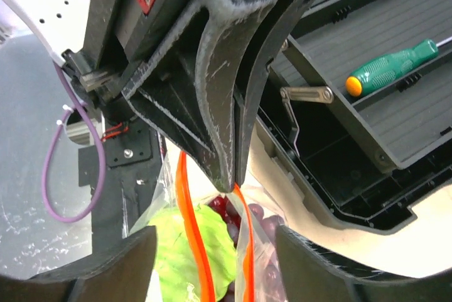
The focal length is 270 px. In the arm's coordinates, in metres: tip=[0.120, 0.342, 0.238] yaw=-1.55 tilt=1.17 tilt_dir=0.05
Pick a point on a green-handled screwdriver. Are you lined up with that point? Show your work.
Green-handled screwdriver: at (392, 65)
Spot straight below the gripper: (229, 256)
Offset right in the image ≈ 0.142 m
Offset up in the image ≈ 0.125 m
Image right, in the arm's axes = (cos(yaw), sin(yaw)) = (cos(-1.55), sin(-1.55)) = (0.021, -1.000)
Image up, in the arm's axes = (-sin(yaw), cos(yaw)) = (1.000, 0.021)
Move = offset right × image right + offset up × image up = 0.142 × (0.021, -1.000) + 0.125 × (1.000, 0.021) = (0.128, -0.139) m
Goal = tip + move = (0.120, 0.342) + (0.128, -0.139) = (0.248, 0.203) m
Distance to move = √(0.128² + (-0.139)²) = 0.189 m
Lined up (within 0.02 m)? 0.189 ≥ 0.02, so no
